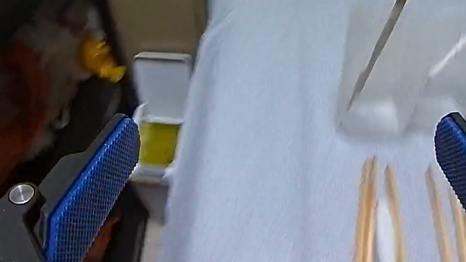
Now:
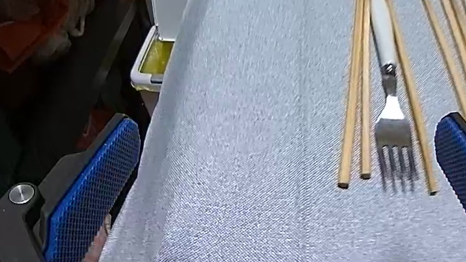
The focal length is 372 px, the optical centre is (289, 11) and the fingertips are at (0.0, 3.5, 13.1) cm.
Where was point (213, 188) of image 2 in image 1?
out of view
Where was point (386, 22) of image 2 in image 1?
[390, 243]
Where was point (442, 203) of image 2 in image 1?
out of view
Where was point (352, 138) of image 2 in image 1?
out of view
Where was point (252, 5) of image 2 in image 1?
[241, 219]
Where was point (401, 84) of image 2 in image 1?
out of view
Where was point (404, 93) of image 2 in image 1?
out of view
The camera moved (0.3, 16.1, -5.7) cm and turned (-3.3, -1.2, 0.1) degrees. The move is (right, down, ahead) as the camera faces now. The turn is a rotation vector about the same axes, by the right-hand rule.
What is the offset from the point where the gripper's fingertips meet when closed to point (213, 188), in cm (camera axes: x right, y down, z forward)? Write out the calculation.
Match in image 1: out of view, so can't triangulate
Depth by eye ~ 18.8 cm
Right of the camera ~ -4.2 cm
Down from the camera ~ 9.9 cm
Offset = (right, down, depth) - fingertips = (-4.2, 9.9, 18.8) - (0.0, 3.5, 13.1) = (-4.2, 6.4, 5.7) cm
Would the fingertips close on that exact spot? no
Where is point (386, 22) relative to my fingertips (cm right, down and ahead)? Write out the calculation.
Match in image 1: (390, 243)
Lens distortion: too large to triangulate
Depth by eye ~ 30.6 cm
Right of the camera ~ 8.2 cm
Down from the camera ~ 0.9 cm
Offset = (right, down, depth) - fingertips = (8.2, 0.9, 30.6) - (0.0, 3.5, 13.1) = (8.2, -2.6, 17.5) cm
Would the fingertips close on that exact spot? no
